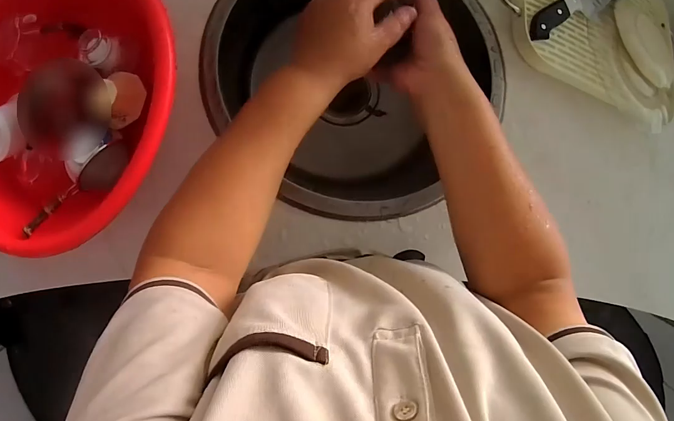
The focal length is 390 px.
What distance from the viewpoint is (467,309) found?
23.4 centimetres

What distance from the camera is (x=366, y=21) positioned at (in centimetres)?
29.4

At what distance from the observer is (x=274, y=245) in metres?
0.431

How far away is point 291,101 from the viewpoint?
0.965 feet

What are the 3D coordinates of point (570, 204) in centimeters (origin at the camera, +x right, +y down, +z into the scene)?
(32.6, -2.0, 46.8)

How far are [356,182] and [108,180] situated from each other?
33.4 cm

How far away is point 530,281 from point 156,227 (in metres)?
0.307

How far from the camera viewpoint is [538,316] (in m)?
0.255

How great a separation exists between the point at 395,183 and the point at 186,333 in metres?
0.411

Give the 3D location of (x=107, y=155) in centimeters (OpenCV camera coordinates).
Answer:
(-22.8, -6.2, 33.9)

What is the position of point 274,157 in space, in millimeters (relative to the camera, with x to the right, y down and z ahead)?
(-48, -42, 302)

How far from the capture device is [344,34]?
0.947ft

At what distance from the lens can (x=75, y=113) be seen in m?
0.308

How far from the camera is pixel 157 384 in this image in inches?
6.64

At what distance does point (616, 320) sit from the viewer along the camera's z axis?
1.888m
